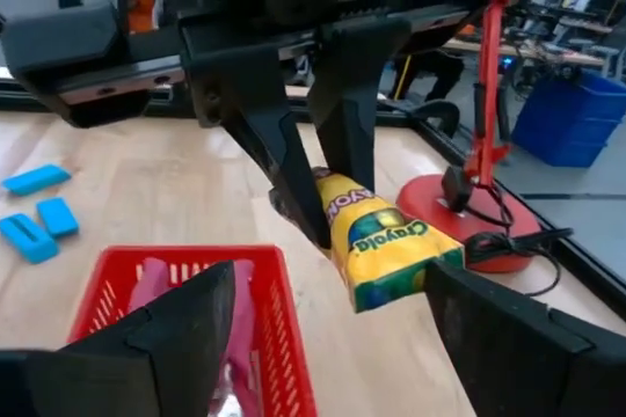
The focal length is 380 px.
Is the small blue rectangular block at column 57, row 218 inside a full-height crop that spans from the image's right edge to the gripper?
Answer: No
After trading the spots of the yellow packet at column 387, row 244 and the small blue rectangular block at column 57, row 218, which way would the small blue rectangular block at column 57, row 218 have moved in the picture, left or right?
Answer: Right
